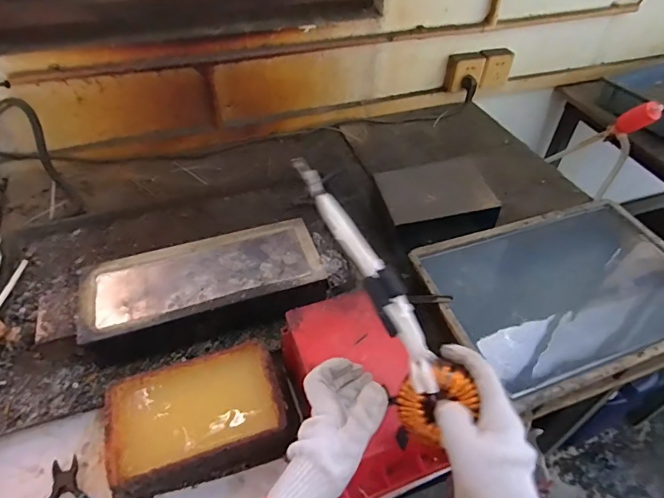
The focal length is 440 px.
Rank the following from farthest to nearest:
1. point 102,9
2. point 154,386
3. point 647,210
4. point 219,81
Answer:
point 647,210, point 219,81, point 102,9, point 154,386

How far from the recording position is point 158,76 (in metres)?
0.952

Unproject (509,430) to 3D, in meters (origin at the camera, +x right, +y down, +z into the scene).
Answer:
(0.152, 0.156, 0.376)

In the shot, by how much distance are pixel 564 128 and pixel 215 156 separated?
3.616ft

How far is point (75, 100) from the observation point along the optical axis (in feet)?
3.078

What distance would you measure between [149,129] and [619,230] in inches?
39.51

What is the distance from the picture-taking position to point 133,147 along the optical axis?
1024 millimetres

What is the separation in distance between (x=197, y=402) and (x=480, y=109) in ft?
3.422

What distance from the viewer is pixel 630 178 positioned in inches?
75.75

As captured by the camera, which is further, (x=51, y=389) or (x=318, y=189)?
(x=51, y=389)

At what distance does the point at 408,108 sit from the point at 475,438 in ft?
3.233

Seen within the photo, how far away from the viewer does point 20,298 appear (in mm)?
744

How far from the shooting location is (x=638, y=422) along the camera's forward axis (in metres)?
1.449

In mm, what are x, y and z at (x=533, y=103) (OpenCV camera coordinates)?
(628, -453, 1359)

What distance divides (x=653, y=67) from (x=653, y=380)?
96.3cm

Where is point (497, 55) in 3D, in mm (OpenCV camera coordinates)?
(438, -511, 1157)

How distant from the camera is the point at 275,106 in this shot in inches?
42.30

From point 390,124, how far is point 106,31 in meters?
0.648

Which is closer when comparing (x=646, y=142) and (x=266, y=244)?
(x=266, y=244)

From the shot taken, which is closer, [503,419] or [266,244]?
[503,419]

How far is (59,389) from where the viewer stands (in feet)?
2.059

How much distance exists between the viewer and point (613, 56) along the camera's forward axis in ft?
4.392

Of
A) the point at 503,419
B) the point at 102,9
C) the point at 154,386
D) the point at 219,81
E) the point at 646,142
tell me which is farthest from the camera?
the point at 646,142
